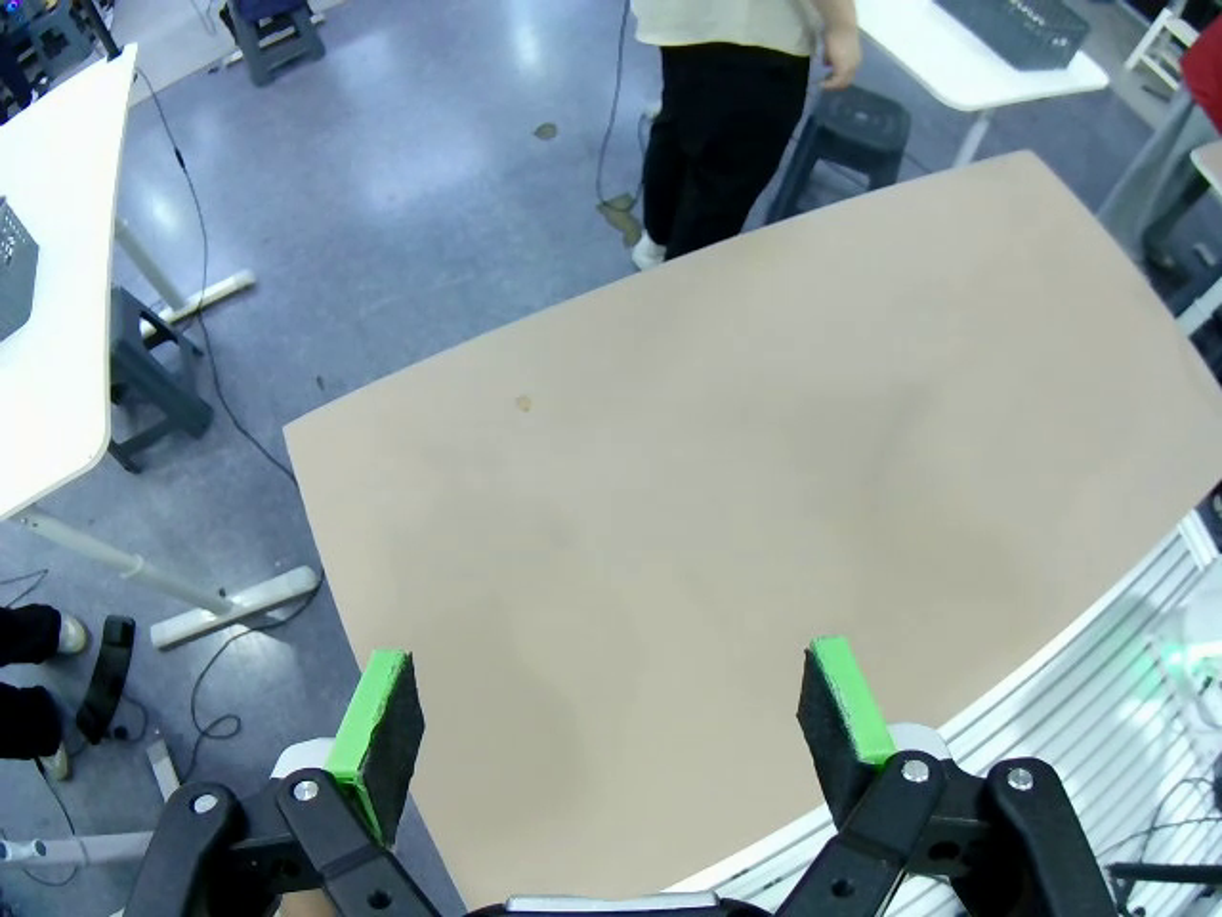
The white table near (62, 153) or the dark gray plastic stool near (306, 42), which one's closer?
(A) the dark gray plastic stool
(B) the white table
(B)
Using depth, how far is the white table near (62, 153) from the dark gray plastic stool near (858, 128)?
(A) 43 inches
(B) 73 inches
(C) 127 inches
(B)
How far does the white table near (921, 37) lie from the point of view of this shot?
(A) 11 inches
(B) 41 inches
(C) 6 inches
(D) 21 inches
(B)
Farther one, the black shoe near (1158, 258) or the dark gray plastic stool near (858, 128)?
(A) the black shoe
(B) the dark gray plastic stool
(A)
